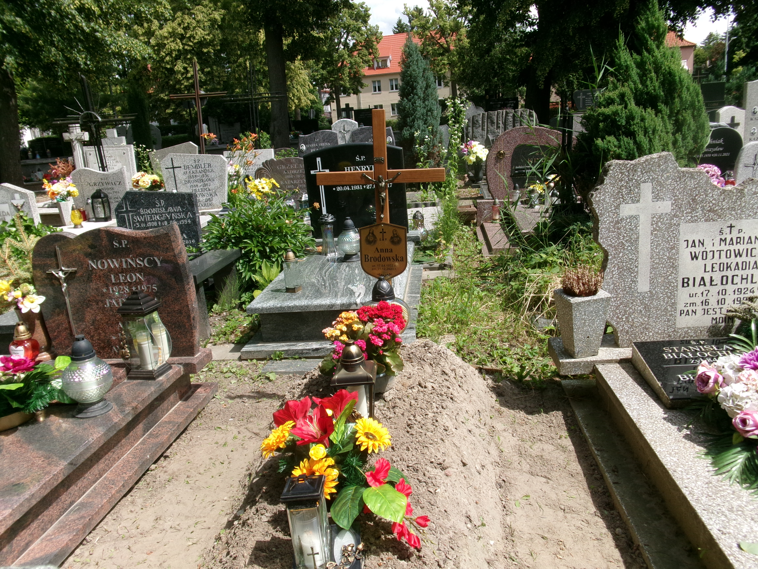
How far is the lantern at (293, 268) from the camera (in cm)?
397.3
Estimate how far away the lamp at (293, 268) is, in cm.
397.3
